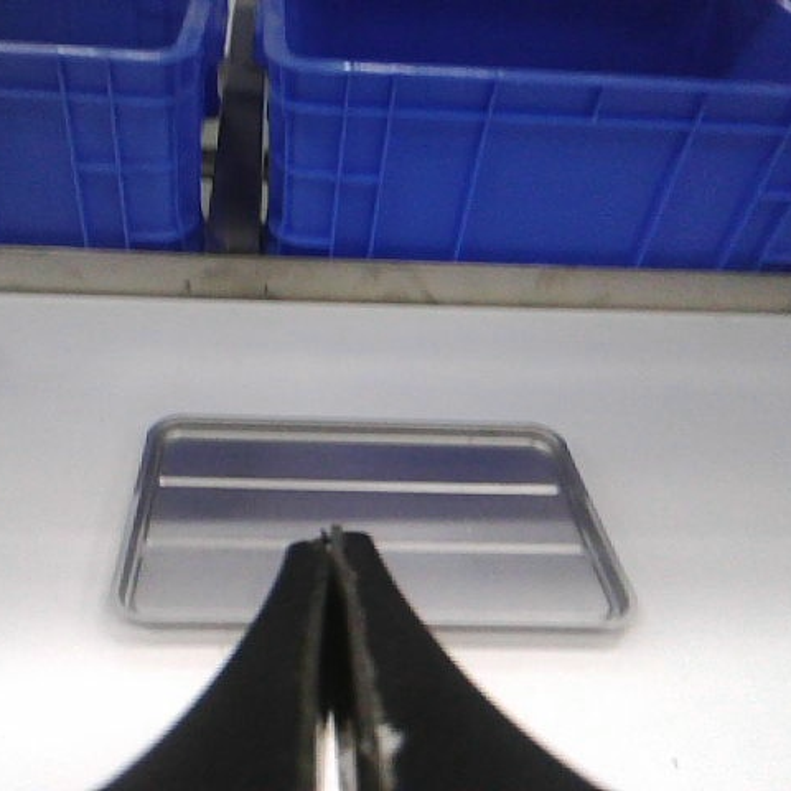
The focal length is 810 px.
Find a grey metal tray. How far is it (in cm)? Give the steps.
Location: (480, 519)
Edges: (129, 521), (601, 527)
Size in pixels = √((601 − 129)² + (527 − 521)²) = 472 px
Actual size ≈ 23.9 cm
Distance from the camera = focal length × actual size / size in pixels = 810 × 23.9 / 472 = 41.0 cm
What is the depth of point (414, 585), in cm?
38.4
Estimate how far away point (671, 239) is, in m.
0.595
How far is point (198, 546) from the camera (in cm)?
39.7
